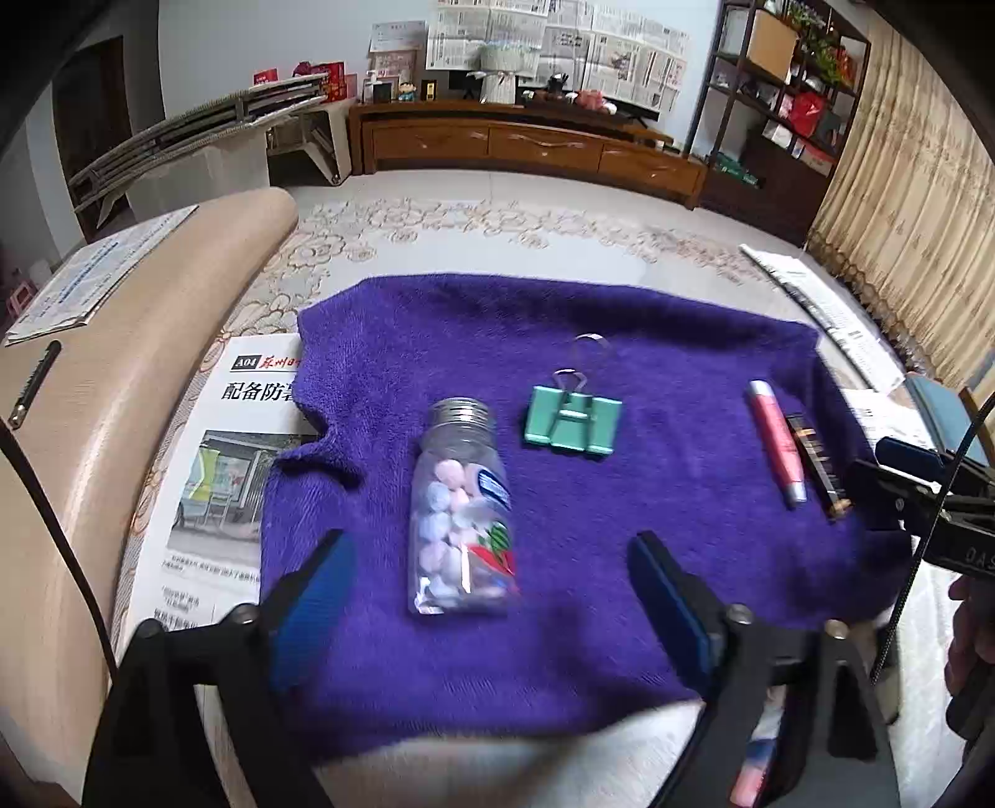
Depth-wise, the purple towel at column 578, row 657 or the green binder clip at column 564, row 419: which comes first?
purple towel
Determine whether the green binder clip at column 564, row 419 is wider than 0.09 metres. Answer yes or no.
No
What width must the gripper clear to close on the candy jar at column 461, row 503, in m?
0.035
